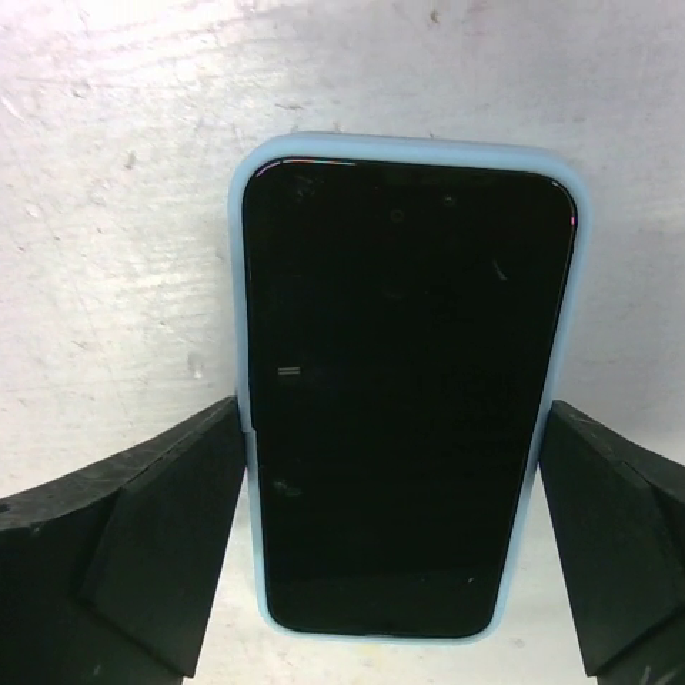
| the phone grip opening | 76 millimeters |
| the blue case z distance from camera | 116 millimeters |
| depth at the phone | 123 millimeters |
